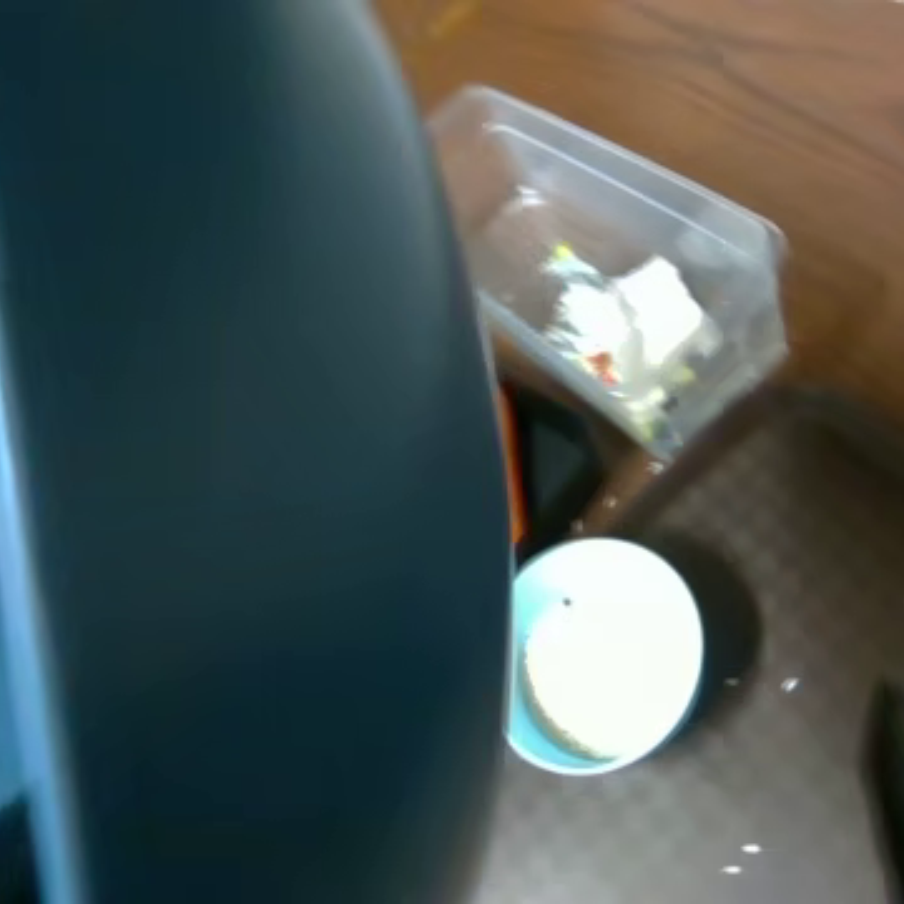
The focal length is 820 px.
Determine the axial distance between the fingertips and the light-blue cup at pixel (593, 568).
311 millimeters.

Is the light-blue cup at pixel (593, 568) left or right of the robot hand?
Right.

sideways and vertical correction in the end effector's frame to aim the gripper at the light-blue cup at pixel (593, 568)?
Right: 19 millimeters, down: 177 millimeters.

